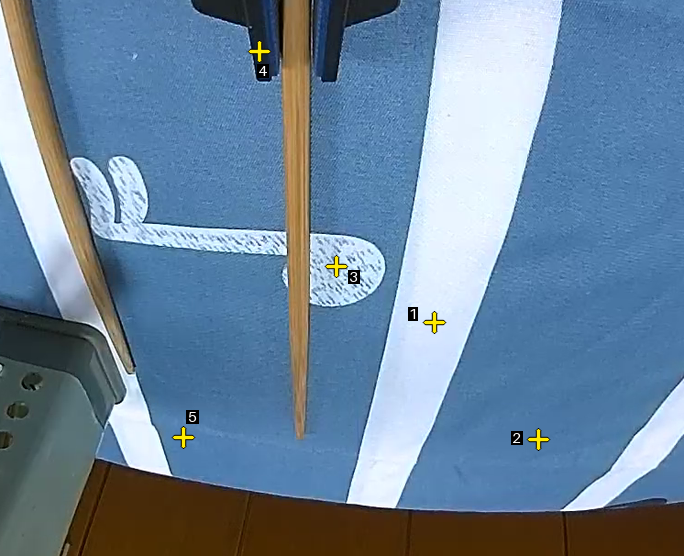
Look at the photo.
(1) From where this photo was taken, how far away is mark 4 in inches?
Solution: 3.9 inches.
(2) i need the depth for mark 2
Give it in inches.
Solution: 9.7 inches.
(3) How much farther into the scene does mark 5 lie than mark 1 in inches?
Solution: 3.4 inches.
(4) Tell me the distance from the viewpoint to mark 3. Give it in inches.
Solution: 6.9 inches.
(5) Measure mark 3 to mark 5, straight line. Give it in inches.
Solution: 6.1 inches.
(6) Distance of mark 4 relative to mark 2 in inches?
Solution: 8.5 inches.
